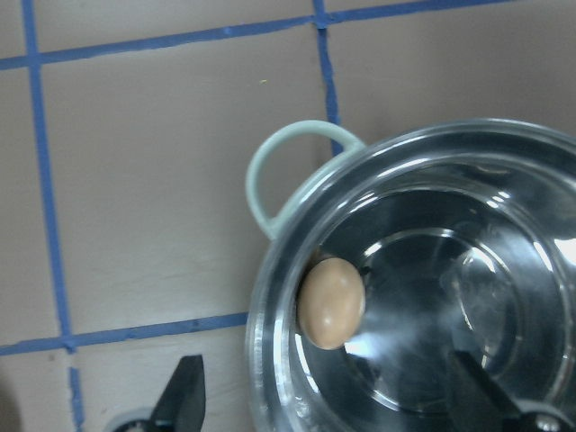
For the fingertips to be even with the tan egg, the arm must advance 12 cm.
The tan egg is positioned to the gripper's right.
